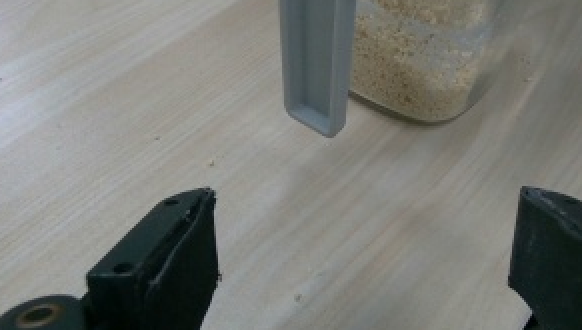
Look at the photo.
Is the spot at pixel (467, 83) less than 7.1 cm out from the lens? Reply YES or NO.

NO

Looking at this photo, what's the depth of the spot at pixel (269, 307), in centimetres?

~13.6 cm

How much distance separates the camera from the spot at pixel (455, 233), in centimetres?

~14.6 cm

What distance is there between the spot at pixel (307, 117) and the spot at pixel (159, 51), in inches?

~4.0 in

